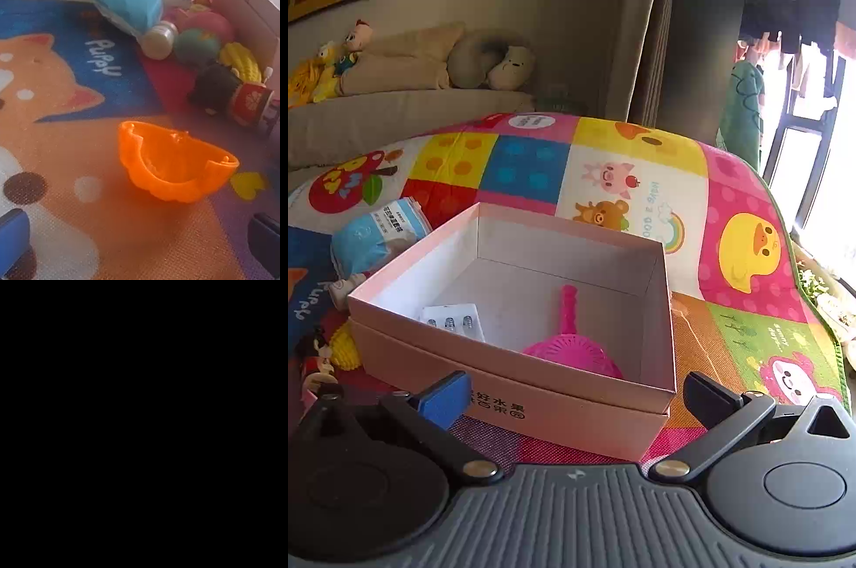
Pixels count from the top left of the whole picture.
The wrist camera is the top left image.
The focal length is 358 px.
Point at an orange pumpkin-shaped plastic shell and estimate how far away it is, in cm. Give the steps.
Location: (174, 163)
Edge pixels: (117, 152), (229, 179)
Size in the image = √((229 - 117)² + (179 - 152)²) = 115 px
Actual size ≈ 5.7 cm
Distance from the camera = focal length × actual size / size in the image = 358 × 5.7 / 115 = 17.7 cm
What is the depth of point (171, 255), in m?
0.155
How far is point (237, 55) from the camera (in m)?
0.263
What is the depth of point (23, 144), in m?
0.204
